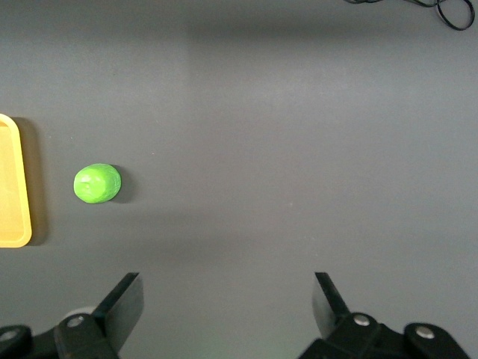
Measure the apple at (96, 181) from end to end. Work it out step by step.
True size: about 7.4 cm
Edges: (95, 163), (99, 203)
Size in the image = sqrt((99 - 95)^2 + (203 - 163)^2) = 40 px
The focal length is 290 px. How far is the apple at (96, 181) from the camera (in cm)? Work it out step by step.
Distance = focal length * true size / size in the image = 290 * 7.4 / 40 = 53.6 cm
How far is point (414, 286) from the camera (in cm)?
61.5
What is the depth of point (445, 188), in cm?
57.6
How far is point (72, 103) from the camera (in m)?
0.560
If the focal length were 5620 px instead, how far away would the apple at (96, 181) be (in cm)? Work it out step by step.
Distance = focal length * true size / size in the image = 5620 * 7.4 / 40 = 1039.7 cm
